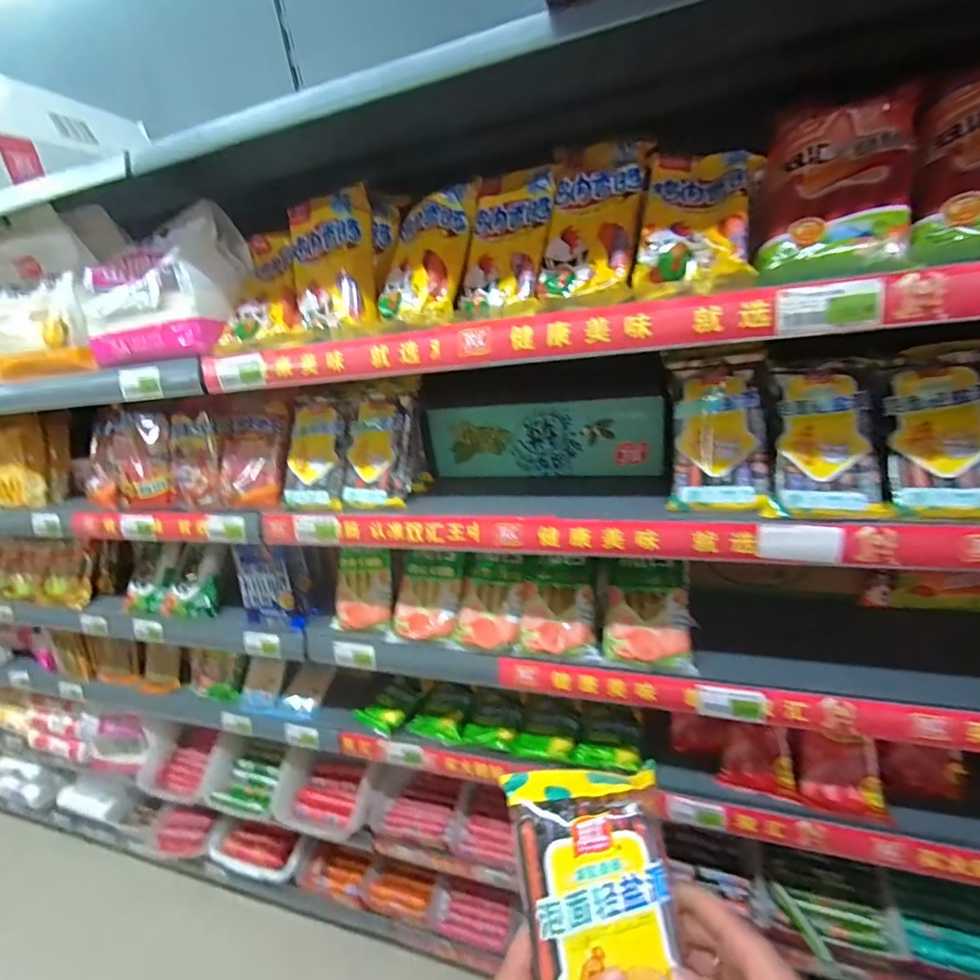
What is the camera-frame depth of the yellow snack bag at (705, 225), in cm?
51.1
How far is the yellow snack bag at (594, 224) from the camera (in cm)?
55.6
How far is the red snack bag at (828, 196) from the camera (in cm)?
48.0
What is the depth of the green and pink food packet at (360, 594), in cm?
83.3
